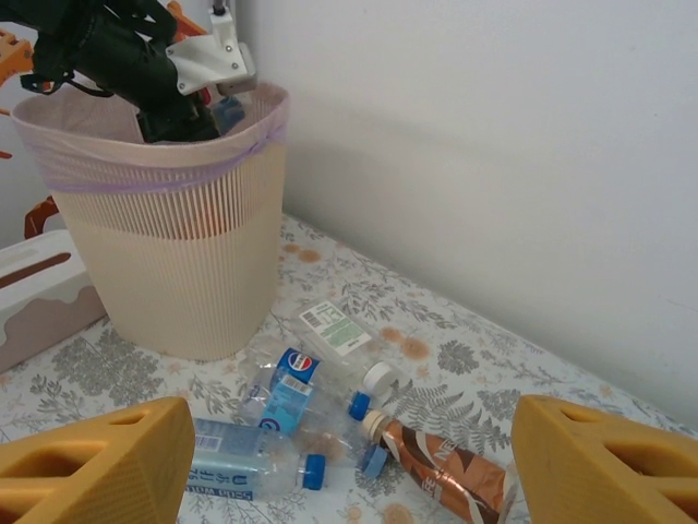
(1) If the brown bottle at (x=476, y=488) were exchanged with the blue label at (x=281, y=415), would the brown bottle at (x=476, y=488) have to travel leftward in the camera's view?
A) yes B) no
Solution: A
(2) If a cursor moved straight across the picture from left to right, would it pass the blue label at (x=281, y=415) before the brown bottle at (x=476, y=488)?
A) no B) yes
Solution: B
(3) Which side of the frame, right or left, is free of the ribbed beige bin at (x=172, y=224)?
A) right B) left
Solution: A
